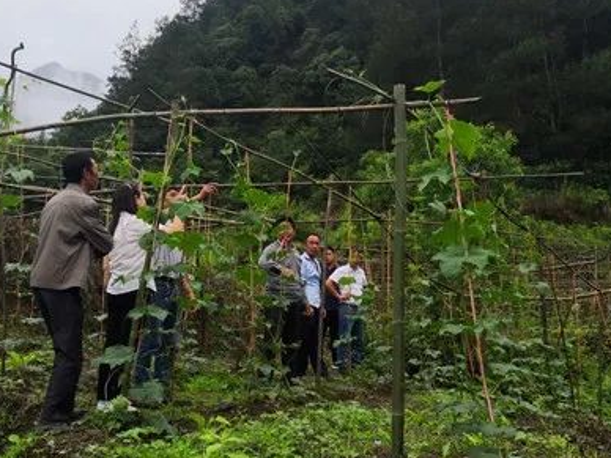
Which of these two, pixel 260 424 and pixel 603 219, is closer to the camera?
pixel 260 424

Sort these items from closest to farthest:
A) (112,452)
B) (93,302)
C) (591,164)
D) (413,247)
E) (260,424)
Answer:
1. (112,452)
2. (260,424)
3. (413,247)
4. (93,302)
5. (591,164)

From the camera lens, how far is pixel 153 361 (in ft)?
15.2

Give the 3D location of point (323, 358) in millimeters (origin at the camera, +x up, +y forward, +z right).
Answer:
(-1392, 7895, 195)

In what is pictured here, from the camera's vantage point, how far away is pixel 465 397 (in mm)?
3939

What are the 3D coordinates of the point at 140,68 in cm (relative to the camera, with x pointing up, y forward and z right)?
(821, 3847, -844)

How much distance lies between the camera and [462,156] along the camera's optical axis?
11.4 feet

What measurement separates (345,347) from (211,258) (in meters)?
3.51

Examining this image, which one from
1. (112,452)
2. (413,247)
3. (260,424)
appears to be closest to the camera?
(112,452)

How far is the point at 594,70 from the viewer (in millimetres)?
30319

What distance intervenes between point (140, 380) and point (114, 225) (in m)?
1.04

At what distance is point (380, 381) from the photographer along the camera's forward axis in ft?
23.3

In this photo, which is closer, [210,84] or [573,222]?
[573,222]

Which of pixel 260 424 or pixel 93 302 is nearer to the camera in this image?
pixel 260 424

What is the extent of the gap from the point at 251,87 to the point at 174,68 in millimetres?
4480

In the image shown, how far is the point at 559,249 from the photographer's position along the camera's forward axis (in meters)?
19.8

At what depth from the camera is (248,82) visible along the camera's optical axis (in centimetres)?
3418

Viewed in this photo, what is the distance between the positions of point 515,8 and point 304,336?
29.2 metres

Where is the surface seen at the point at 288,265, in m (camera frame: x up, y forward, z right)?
(-0.31, 6.33, -0.14)

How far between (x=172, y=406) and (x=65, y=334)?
0.82 metres

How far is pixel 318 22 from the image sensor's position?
1641 inches

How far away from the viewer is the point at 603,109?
2988cm

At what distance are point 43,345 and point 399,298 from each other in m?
4.69
